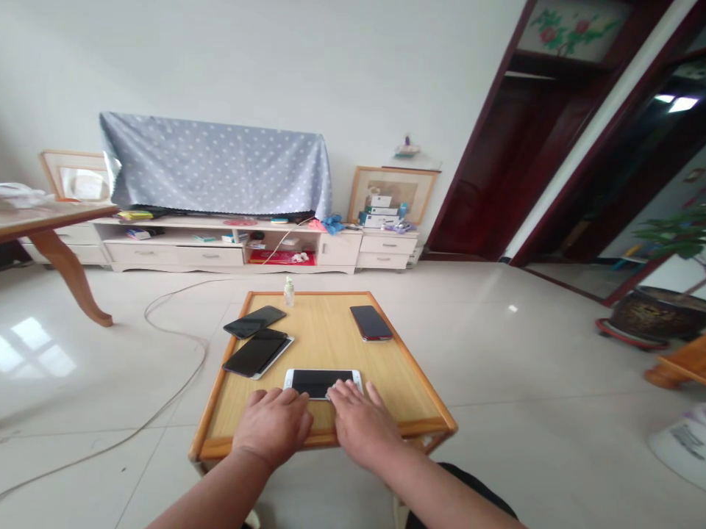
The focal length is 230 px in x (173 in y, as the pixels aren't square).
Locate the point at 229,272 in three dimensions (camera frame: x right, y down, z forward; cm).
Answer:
(-100.0, 8.5, 178.3)

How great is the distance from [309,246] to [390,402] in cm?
183.1

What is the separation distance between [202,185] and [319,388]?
5.971 ft

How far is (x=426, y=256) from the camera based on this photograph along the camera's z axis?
2.463 meters

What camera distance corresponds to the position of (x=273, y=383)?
1.440ft

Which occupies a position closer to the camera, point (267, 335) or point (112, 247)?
point (267, 335)

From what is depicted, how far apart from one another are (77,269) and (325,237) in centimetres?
137.1

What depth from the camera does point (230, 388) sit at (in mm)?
420

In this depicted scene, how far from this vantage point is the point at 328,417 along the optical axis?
15.62 inches

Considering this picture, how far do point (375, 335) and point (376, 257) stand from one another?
4.812ft

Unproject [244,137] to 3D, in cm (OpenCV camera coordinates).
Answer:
(-67.7, -104.7, 143.2)

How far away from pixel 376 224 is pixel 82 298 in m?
1.843

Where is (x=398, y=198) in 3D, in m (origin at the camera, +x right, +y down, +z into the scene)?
(0.379, -0.768, 2.145)

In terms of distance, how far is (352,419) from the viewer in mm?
343

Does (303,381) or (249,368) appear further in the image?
(303,381)

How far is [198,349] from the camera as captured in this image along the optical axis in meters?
1.018

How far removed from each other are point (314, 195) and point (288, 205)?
0.219m

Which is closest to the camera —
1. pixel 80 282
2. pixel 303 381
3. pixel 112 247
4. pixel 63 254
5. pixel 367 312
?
pixel 303 381

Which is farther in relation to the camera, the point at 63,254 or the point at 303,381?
the point at 63,254

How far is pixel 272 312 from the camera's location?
671mm

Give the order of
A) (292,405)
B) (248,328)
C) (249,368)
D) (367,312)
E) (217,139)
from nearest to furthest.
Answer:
(292,405) → (249,368) → (248,328) → (367,312) → (217,139)

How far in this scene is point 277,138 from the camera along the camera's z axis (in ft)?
4.867

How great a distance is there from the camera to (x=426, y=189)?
217.5cm
